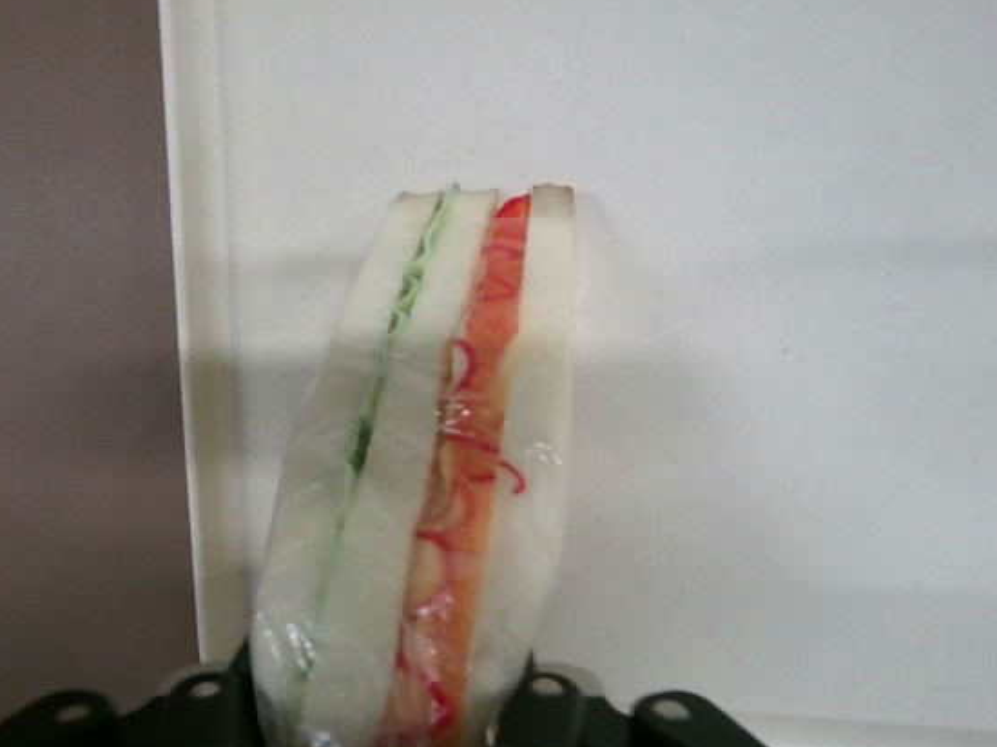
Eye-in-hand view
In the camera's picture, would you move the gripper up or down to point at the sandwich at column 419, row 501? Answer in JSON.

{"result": "up"}

